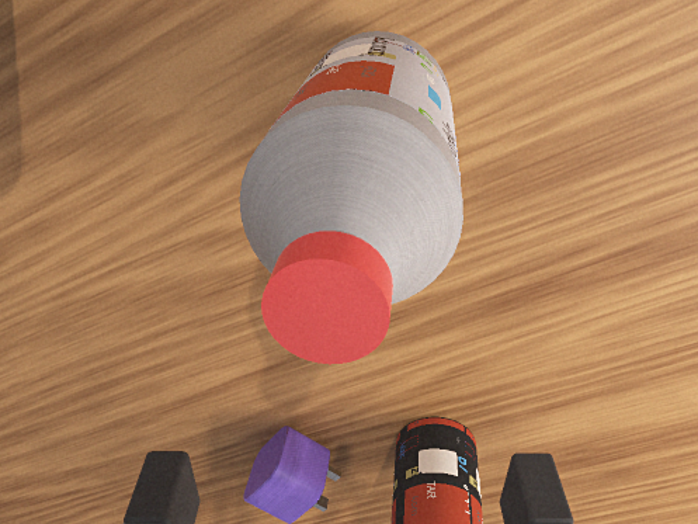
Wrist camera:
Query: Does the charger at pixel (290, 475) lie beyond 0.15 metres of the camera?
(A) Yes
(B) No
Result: A
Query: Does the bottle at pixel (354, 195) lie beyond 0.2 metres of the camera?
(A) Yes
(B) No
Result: B
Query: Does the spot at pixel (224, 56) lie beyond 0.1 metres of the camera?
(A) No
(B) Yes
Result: B
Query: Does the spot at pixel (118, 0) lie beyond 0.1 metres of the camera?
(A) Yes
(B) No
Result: A
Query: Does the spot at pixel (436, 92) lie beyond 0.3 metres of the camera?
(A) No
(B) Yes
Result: A
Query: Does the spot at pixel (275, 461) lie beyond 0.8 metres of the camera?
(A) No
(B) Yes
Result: A
